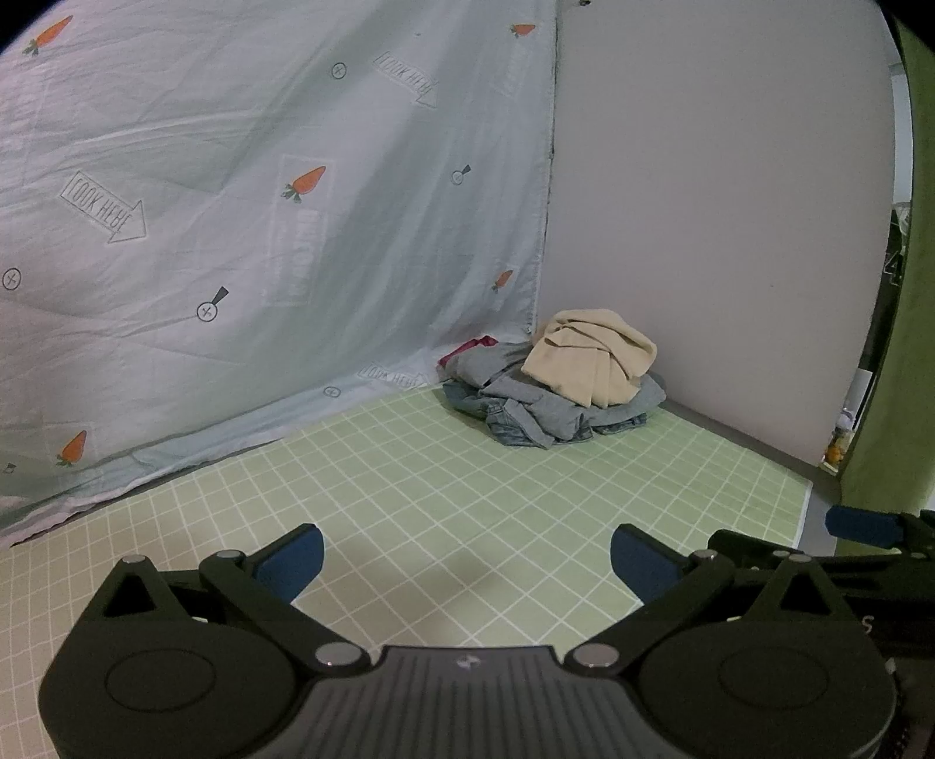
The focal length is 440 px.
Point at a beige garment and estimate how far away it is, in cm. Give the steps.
Position in the image: (589, 354)
Edges: (545, 328), (639, 385)
Apparent size = √((639 − 545)² + (385 − 328)²) = 110 px
Actual size ≈ 19.0 cm
Depth = focal length × actual size ÷ apparent size = 440 × 19.0 ÷ 110 = 76.0 cm
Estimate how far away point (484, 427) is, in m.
0.704
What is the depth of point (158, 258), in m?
0.412
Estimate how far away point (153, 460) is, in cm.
50.3
